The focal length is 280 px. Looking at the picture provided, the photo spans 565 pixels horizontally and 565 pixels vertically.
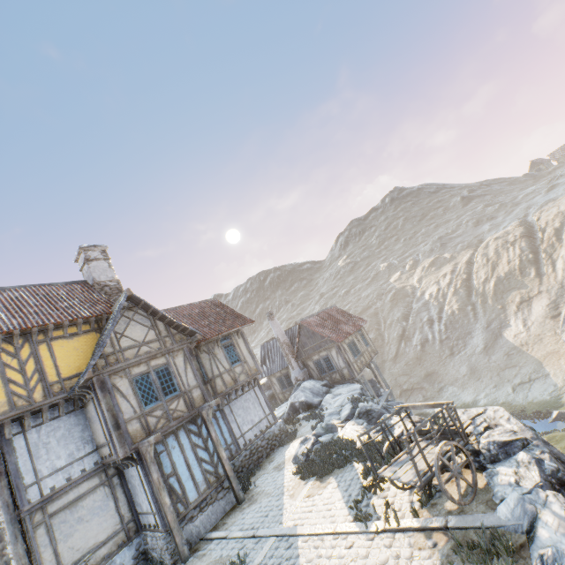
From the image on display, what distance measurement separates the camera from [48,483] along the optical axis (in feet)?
32.7

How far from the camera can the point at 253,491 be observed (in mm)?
12000

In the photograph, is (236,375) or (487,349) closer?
(236,375)

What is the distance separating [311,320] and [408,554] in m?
19.3

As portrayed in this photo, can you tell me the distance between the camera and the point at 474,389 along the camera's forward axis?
101ft

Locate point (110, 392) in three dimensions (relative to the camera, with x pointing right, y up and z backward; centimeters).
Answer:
(-645, -413, -1061)

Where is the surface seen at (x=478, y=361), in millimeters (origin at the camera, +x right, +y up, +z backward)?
(23532, -9466, -33844)

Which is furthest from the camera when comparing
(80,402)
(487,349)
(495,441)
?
(487,349)

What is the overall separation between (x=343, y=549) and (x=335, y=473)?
11.5 ft

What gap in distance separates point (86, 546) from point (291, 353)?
17.0m

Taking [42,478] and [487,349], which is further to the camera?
[487,349]

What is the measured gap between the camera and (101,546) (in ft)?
33.1

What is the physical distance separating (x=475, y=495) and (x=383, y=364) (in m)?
42.0

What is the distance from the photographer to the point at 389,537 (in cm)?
623

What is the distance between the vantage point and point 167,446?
11.1 metres

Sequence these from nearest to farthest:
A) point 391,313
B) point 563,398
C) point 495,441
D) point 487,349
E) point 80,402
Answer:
point 495,441, point 80,402, point 563,398, point 487,349, point 391,313

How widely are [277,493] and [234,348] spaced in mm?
7780

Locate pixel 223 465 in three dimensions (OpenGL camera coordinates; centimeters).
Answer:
(-245, -763, -1177)

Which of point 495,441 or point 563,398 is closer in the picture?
point 495,441

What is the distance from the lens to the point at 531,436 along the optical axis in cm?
670

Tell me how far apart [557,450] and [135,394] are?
1307 cm

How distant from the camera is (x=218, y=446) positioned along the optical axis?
39.2ft

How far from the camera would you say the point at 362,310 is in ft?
212
